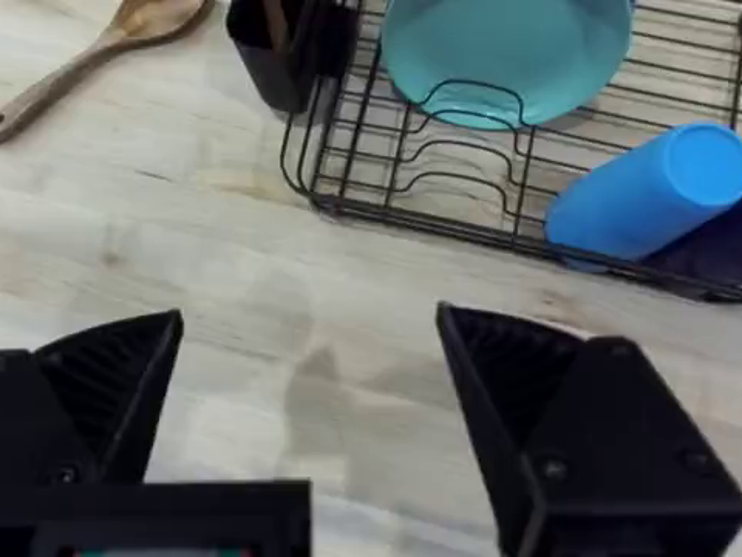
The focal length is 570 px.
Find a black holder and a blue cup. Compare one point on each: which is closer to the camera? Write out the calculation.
Black holder: pixel (288, 56), depth ≈ 39.5 cm
Blue cup: pixel (643, 195), depth ≈ 34.4 cm
Depths: 34.4 < 39.5
Closer to the camera: blue cup
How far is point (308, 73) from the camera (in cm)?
46.2
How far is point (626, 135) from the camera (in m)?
0.503
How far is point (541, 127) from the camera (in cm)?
50.7
